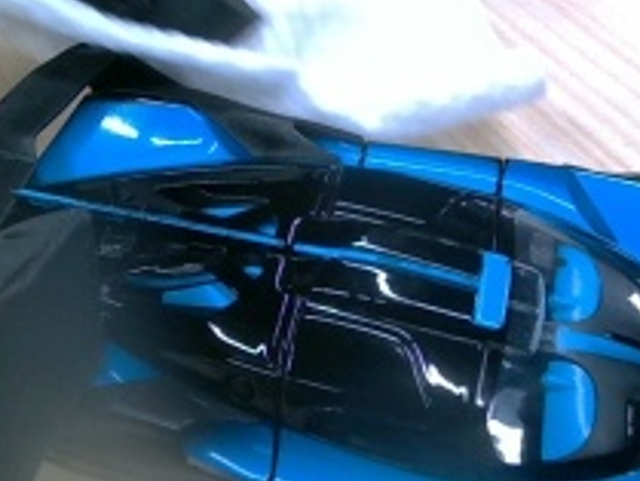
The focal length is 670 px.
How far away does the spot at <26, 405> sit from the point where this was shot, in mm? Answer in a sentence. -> The spot at <26, 405> sits 67 mm from the camera.
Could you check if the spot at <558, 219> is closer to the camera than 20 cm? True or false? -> True
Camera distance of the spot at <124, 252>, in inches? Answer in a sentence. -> The depth of the spot at <124, 252> is 3.6 in.
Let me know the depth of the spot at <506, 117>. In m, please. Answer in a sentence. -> From where the picture was taken, the spot at <506, 117> is about 0.149 m away.
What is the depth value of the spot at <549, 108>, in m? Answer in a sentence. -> The camera sees the spot at <549, 108> at a depth of 0.150 m.
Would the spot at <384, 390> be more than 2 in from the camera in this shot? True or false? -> True
